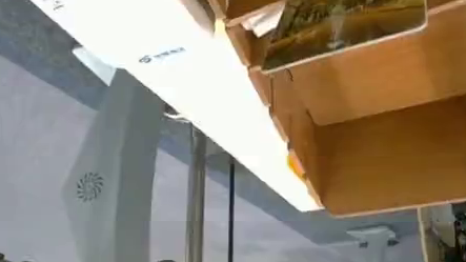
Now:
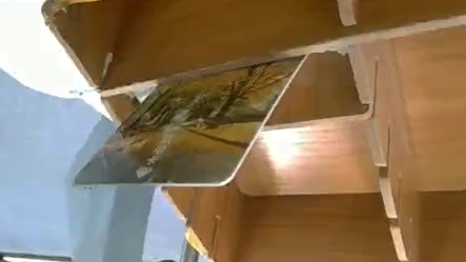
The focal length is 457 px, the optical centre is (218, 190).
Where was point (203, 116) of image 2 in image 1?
[360, 3]
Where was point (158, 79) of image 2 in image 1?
[283, 0]
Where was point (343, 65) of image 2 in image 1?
out of view
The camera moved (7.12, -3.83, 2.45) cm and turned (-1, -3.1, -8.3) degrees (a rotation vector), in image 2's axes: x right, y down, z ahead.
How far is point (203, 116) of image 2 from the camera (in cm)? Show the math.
Same point in image 1: (360, 3)
Lens distortion: small
Corrected for the turn = (360, 3) rotated by (1, 3.1, 8.3) degrees = (416, 15)
Disparity in x = 416 - 203 = 213 px
Pixels from centre = 416 - 218 = 198 px
Depth = (focal length * move right - pixels from centre * move ahead) / disparity = (457 * 7.12 - 198 * 2.45) / 213 = (3253.84 - 485.1) / 213 = 2768.74 / 213 = 13.0 cm
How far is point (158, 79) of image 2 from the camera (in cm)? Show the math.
Same point in image 1: (283, 0)
Lens distortion: small
Corrected for the turn = (283, 0) rotated by (1, 3.1, 8.3) degrees = (337, 2)
Disparity in x = 337 - 158 = 179 px
Pixels from centre = 337 - 218 = 119 px
Depth = (focal length * move right - pixels from centre * move ahead) / disparity = (457 * 7.12 - 119 * 2.45) / 179 = (3253.84 - 291.55) / 179 = 2962.29 / 179 = 16.5 cm
